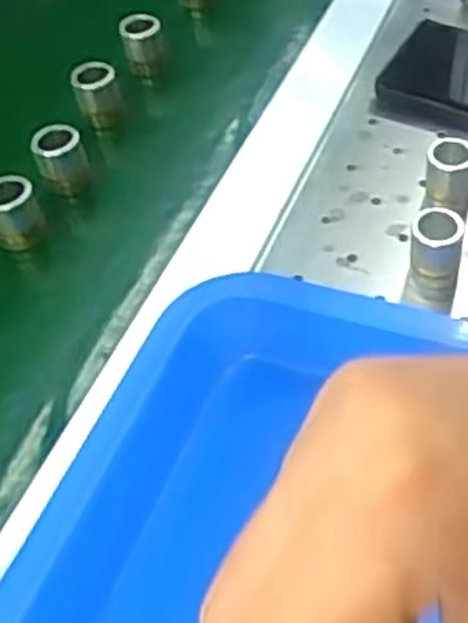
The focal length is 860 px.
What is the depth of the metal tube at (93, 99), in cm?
49.7
